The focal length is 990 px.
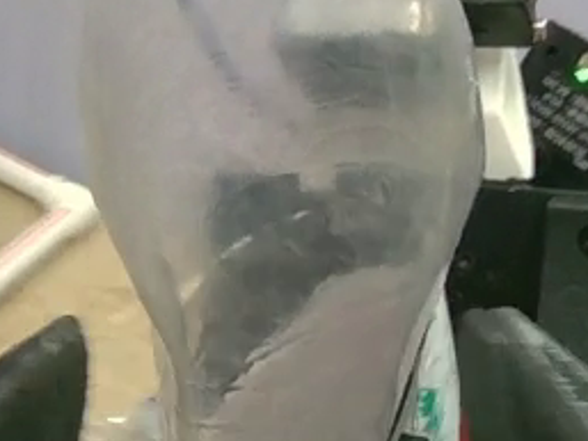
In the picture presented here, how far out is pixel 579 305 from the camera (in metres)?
0.223

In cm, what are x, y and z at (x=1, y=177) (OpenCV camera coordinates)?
(-25.6, -3.9, 87.8)

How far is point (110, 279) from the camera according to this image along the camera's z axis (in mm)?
840

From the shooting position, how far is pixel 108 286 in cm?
83.0

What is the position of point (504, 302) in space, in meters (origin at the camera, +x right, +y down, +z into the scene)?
(0.051, 0.020, 0.237)

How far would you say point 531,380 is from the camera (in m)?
0.108

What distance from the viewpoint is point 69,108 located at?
954 mm

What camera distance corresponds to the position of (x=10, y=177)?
87.6 centimetres

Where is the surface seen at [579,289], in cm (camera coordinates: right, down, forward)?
(6.5, 1.5, 22.3)

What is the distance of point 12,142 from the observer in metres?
0.989

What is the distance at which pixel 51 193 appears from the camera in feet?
2.829

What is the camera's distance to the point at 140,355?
2.543 feet
